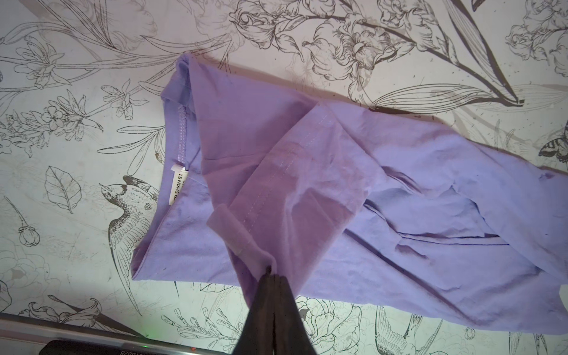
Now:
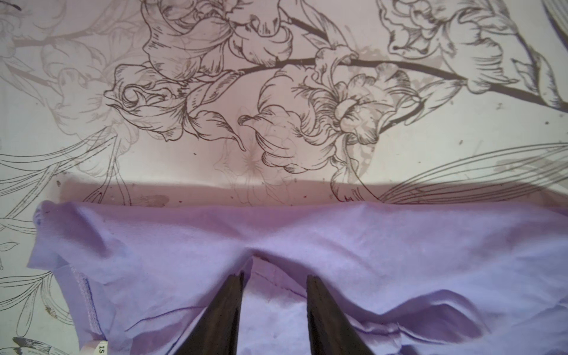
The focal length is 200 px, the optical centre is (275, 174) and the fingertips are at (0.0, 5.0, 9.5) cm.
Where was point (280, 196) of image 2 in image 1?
[320, 93]
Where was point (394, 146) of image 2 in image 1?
[382, 73]
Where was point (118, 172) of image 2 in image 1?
[227, 63]
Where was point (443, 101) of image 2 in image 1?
[405, 52]
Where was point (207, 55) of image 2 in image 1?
[290, 4]
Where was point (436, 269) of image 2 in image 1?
[399, 143]
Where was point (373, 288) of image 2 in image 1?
[371, 150]
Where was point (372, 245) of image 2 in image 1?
[368, 129]
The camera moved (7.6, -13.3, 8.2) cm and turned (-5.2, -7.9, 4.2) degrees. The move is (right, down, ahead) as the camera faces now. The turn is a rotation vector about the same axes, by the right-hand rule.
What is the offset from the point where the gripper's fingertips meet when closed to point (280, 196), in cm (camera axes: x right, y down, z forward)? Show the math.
In image 1: (320, 93)
Lens distortion: small
With the camera's turn undone = (320, 93) rotated by (5.2, 7.9, -4.2) degrees = (345, 63)
Shift in y = 63 − 196 = -133 px
Pixels from centre = 63 − 174 = -111 px
Depth = (focal length × move down − pixels from centre × move ahead) / shift = (200 × (-13.3) − (-111) × 8.2) / (-133) = (-2660 − (-910.2)) / (-133) = -1749.8 / (-133) = 13.2 cm
Right of the camera = (x − centre x) × depth / focal length = (280 − 275) × 13.2 / 200 = 0.3 cm
Down from the camera = (y − centre y) × depth / focal length = (196 − 174) × 13.2 / 200 = 1.5 cm
Offset = (right, down, depth) − fingertips = (0.3, 1.5, 13.2) − (0.0, 5.0, 9.5) = (0.3, -3.5, 3.7) cm
Between the fingers? no
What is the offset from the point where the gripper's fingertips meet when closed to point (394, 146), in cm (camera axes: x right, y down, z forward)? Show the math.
In image 1: (382, 73)
Lens distortion: small, but non-square pixels can throw off triangulation
Estimated depth ≈ 13.5 cm
Right of the camera = (x − centre x) × depth / focal length = (394 − 275) × 13.5 / 200 = 8.0 cm
Down from the camera = (y − centre y) × depth / focal length = (146 − 174) × 13.5 / 200 = -1.9 cm
Offset = (right, down, depth) − fingertips = (8.0, -1.9, 13.5) − (0.0, 5.0, 9.5) = (8.0, -6.9, 4.0) cm
Between the fingers? no
